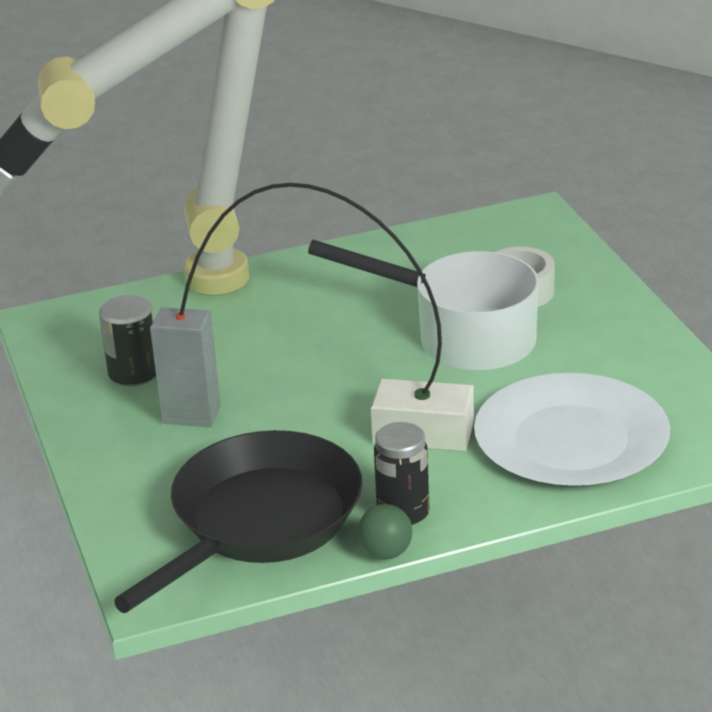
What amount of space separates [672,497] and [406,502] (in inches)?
13.45

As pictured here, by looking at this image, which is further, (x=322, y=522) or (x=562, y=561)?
(x=562, y=561)

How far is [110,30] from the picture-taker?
19.072ft

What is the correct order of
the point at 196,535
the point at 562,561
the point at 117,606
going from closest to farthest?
the point at 117,606, the point at 196,535, the point at 562,561

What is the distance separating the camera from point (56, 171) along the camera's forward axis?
16.456 ft

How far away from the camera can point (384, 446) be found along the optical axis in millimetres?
2248

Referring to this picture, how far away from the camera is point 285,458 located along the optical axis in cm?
241.4

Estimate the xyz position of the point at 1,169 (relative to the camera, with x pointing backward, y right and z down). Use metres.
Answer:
(-2.618, -0.500, -0.262)

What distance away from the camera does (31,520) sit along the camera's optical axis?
3.729m

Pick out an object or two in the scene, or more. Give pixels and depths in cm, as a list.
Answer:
- pot (466,292): 271.3 cm
- jar (402,469): 225.2 cm

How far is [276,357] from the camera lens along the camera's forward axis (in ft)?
8.679

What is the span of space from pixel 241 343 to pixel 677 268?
1995 mm

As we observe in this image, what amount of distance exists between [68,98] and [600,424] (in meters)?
0.846

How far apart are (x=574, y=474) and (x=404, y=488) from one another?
9.49 inches

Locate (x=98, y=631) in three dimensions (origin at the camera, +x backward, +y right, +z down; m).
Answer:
(-3.435, -0.476, 0.510)

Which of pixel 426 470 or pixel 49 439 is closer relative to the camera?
pixel 426 470

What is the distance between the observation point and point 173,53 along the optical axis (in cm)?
564.6

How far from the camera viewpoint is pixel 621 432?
2.446 m
